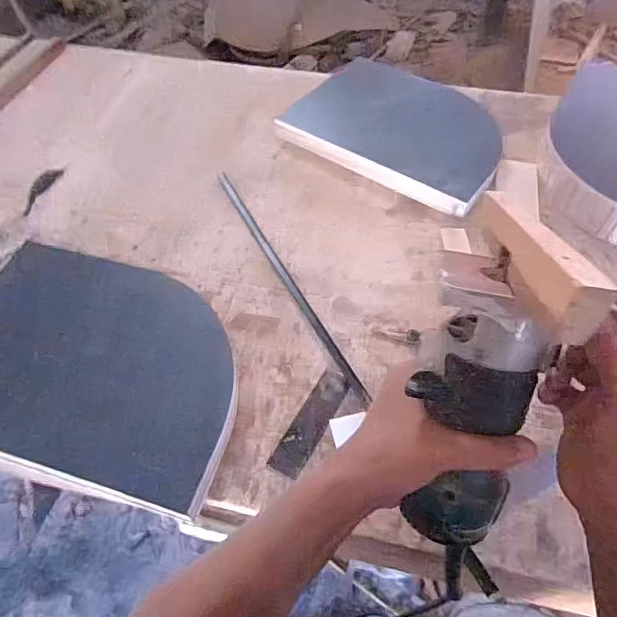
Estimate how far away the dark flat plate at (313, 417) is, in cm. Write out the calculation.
Opposite edges: (340, 374), (279, 474)
Physical size ≈ 19.2 cm
Size in pixels = √((340 − 279)² + (474 − 374)²) = 117 px
Focal length ≈ 470 px
Depth = focal length × physical size ÷ size in pixels = 470 × 19.2 ÷ 117 = 77.1 cm
